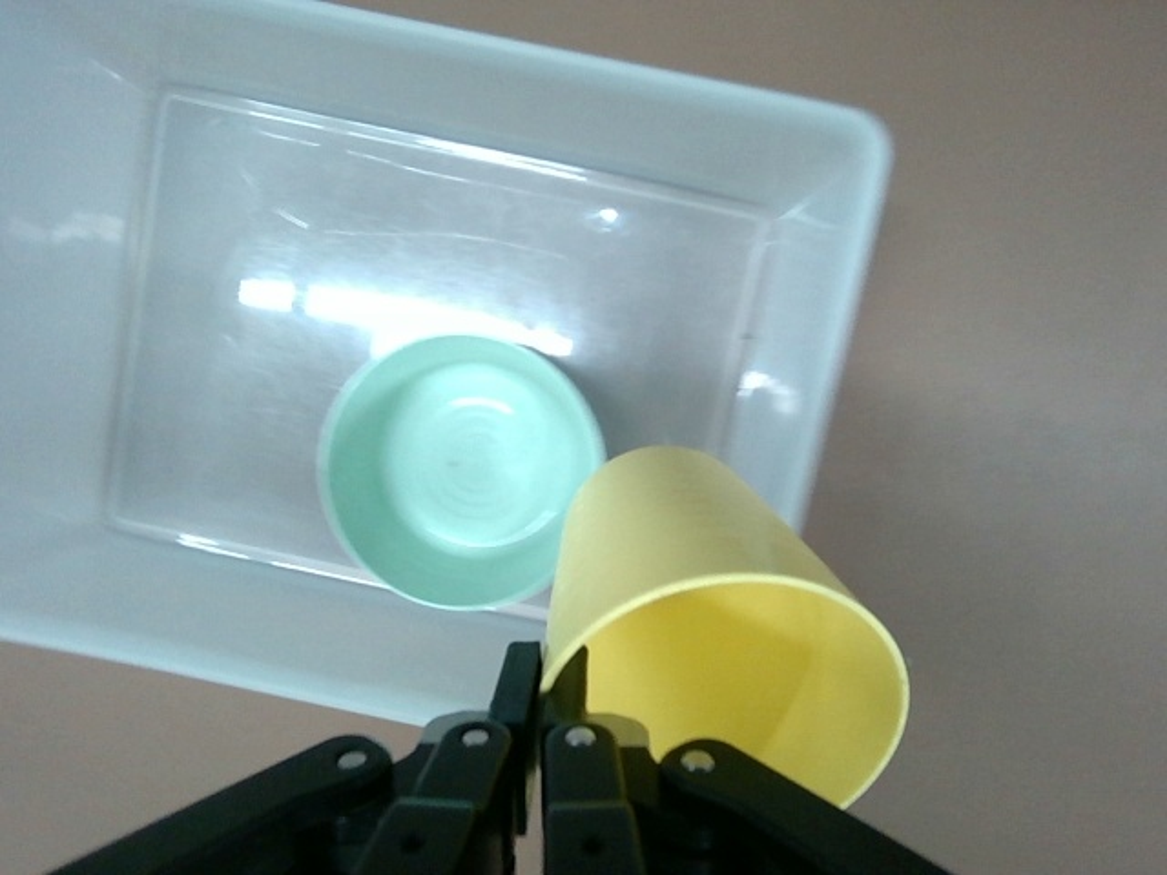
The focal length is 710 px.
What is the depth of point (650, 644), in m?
0.204
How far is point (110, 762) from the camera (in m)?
0.368
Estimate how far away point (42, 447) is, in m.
0.307
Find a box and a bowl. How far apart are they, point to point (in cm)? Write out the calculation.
Box: at (803, 310), depth ≈ 28.4 cm
Bowl: at (456, 473), depth ≈ 34.7 cm
Offset across the image ≈ 16.6 cm
Depth offset = 34.7 - 28.4 = 6.3 cm
Total distance = sqrt(offset across the image^2 + depth offset^2) = sqrt(16.6^2 + 6.3^2) = 17.8 cm
